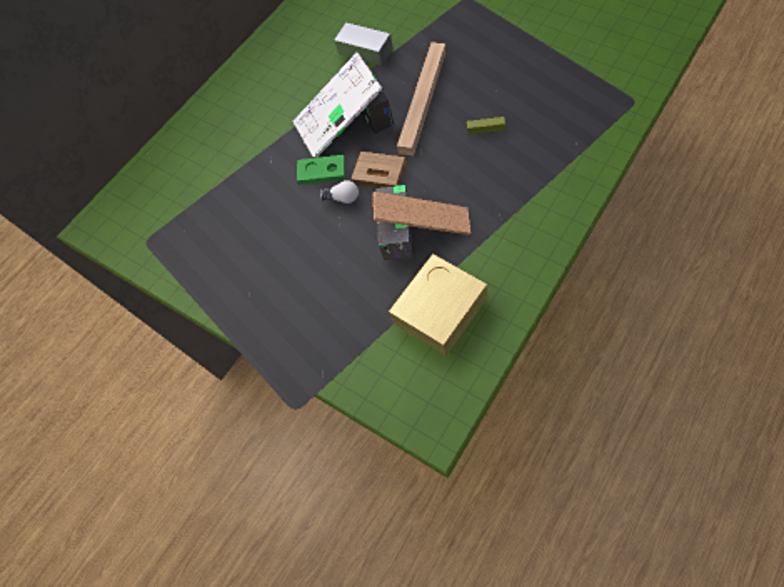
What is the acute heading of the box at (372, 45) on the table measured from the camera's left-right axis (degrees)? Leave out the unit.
26
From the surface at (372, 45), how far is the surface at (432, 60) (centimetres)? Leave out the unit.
9.6
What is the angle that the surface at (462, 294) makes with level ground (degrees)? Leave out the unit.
0
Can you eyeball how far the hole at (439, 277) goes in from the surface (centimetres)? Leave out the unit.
0.4
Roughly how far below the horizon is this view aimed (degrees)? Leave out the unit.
62
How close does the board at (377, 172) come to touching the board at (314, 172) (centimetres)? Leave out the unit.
1.3
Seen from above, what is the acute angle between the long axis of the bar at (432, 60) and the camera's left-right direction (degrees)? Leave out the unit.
75
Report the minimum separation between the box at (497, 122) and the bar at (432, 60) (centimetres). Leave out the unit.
6.5
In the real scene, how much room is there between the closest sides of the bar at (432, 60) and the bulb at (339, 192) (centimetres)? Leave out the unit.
8.4
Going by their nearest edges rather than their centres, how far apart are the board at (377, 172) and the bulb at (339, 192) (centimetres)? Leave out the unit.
0.9
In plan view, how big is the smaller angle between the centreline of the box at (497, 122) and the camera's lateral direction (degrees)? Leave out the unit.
3
